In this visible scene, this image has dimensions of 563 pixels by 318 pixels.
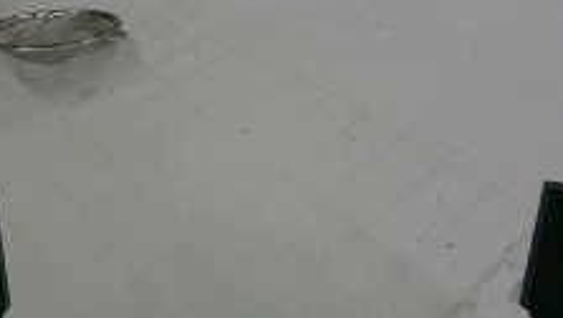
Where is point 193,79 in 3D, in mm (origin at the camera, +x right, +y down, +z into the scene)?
(-43, -38, 262)

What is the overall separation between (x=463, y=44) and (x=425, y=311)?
14.5 centimetres

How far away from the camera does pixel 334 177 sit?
216 millimetres

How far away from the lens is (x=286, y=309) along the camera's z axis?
17.7cm

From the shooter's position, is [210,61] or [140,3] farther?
[140,3]

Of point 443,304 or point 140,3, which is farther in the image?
point 140,3

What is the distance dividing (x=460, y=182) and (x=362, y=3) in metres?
0.129

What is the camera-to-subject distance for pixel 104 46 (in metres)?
0.284

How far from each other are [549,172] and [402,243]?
0.212ft

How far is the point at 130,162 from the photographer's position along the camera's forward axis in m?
0.225

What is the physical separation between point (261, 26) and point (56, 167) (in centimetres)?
13.0

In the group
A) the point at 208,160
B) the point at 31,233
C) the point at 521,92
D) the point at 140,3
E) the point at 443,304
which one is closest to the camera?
the point at 443,304

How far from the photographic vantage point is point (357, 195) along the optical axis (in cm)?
21.0

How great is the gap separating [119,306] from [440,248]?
11.0cm

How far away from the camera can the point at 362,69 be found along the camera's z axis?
263 millimetres

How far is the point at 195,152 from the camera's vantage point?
0.228 metres

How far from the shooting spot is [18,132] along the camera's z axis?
24.0 cm

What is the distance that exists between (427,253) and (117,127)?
5.47 inches

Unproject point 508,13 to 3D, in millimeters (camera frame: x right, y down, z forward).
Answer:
(109, -71, 289)

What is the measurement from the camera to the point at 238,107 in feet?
0.811

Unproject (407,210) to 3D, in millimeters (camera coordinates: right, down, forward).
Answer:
(44, 19, 204)

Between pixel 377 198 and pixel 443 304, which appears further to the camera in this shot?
pixel 377 198

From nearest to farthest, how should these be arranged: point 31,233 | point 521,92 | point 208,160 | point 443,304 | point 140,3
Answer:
point 443,304 → point 31,233 → point 208,160 → point 521,92 → point 140,3
